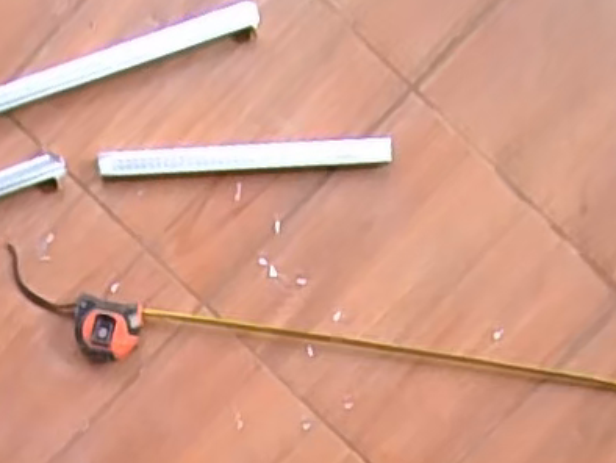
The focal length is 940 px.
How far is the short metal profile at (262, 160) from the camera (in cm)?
125.3
